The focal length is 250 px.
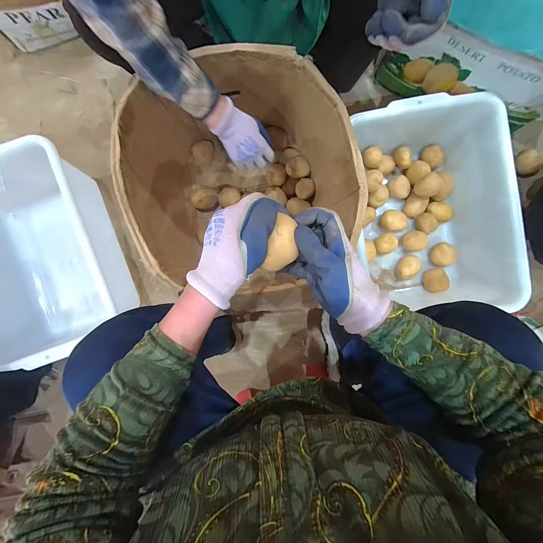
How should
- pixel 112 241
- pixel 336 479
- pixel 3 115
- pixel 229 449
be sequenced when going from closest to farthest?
pixel 336 479 → pixel 229 449 → pixel 112 241 → pixel 3 115

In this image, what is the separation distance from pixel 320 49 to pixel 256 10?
18.9 cm

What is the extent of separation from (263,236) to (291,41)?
0.612m

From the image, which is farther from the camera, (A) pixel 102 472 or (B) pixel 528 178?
(B) pixel 528 178

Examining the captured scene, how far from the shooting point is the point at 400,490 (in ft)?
0.627

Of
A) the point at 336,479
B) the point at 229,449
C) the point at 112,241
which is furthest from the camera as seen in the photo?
the point at 112,241

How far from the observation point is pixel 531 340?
0.319 m

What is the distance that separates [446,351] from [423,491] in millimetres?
126

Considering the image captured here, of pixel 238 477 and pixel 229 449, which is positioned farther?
pixel 229 449

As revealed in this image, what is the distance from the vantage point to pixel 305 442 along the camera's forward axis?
0.247m

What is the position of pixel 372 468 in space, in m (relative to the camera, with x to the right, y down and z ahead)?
(0.085, 0.166, 0.210)

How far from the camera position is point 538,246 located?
56.3 centimetres

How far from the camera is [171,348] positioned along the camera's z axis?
0.820 feet

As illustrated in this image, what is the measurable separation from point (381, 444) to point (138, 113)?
63.5 cm

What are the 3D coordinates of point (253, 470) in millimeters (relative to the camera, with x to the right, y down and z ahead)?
(-17, 184, 231)

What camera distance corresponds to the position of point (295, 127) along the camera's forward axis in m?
0.653

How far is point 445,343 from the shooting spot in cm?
25.7

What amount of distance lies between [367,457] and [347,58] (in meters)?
0.779

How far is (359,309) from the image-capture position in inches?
10.42

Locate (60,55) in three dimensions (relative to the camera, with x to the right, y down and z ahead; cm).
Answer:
(-59.4, -60.8, 70.3)

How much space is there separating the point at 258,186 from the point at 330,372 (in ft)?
1.906

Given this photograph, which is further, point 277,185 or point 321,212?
point 277,185

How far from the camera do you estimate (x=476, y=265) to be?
673mm
